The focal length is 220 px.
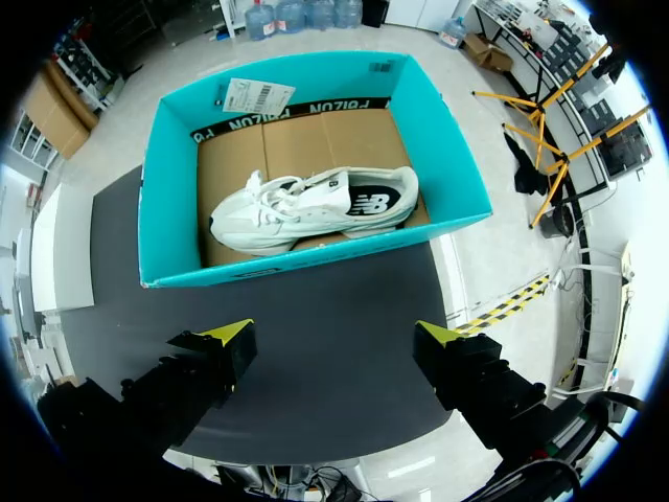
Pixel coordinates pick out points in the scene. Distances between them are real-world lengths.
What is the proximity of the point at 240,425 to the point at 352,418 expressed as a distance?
21.2cm

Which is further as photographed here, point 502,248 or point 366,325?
point 502,248

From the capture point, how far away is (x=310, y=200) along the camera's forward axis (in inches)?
9.55

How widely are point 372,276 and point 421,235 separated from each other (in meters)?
0.125

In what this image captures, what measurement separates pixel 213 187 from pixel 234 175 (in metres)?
0.044

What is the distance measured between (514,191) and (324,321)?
69.55 inches

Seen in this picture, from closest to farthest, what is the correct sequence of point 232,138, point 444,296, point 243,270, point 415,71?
point 243,270, point 415,71, point 232,138, point 444,296

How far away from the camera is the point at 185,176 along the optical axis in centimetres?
29.5

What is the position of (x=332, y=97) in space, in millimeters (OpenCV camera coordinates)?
(-6, -267, 333)

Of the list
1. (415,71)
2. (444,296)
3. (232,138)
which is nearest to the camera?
(415,71)

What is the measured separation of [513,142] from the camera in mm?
1317

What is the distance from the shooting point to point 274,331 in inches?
12.64

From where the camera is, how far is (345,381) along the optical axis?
31.6cm

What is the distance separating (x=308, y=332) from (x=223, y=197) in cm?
26.5

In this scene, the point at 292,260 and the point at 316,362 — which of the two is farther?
the point at 316,362

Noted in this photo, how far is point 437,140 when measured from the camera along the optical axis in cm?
26.9

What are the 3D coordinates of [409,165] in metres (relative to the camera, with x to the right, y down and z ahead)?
(0.132, -0.146, 0.366)

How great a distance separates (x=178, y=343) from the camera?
63 mm

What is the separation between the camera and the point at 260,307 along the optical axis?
325 mm

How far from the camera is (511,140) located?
4.335 ft

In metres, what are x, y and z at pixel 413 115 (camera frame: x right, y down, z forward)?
(0.128, -0.218, 0.306)

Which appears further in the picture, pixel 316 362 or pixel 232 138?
pixel 232 138

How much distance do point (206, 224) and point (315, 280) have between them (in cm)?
20.9
